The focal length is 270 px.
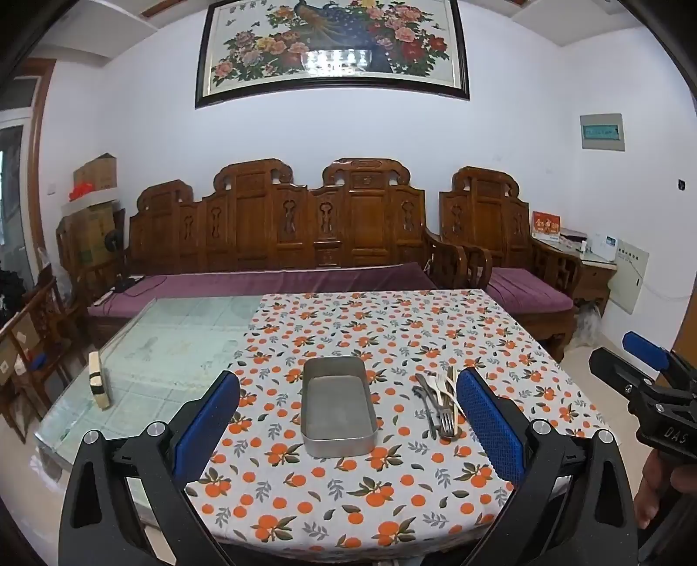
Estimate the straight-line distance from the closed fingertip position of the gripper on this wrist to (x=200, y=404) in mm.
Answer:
73

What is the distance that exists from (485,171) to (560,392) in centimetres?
150.1

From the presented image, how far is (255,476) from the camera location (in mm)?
335

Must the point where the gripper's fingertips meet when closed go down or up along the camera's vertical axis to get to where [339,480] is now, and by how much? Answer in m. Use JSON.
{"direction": "down", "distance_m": 0.247}

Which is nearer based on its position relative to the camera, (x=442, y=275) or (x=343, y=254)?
(x=442, y=275)

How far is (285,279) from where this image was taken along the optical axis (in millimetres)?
1398

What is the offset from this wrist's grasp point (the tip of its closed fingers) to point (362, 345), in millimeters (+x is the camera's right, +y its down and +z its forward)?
(36, 91, 545)

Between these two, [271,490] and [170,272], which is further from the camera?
[170,272]

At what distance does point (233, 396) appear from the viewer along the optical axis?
103mm

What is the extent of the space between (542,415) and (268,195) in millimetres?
1647

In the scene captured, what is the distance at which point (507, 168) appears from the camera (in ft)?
4.774

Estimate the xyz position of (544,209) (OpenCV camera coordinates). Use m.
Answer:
(1.443, -0.638, 1.507)

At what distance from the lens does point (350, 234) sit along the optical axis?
1.550 metres

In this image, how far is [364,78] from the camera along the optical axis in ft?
4.082

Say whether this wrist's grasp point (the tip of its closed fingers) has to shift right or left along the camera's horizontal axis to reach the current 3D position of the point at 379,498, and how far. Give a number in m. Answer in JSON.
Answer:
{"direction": "right", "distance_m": 0.046}

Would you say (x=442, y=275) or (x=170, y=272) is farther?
(x=170, y=272)

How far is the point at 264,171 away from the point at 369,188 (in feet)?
2.127

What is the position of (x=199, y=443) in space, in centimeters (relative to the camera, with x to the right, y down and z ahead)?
(-5.1, 5.0, 7.1)

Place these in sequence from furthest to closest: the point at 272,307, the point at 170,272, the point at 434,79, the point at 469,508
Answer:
the point at 170,272 > the point at 434,79 > the point at 272,307 > the point at 469,508

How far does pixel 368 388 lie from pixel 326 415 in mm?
95

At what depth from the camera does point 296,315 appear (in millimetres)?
822

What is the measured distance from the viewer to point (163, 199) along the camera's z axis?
1.459 m

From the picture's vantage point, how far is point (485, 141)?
139.7 cm

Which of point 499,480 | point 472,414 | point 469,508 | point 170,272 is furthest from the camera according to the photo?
point 170,272

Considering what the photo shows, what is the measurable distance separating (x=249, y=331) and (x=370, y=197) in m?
1.126

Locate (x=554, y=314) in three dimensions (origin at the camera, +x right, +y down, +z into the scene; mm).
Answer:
(1057, 94, 1075)

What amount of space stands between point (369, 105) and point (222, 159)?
985 millimetres
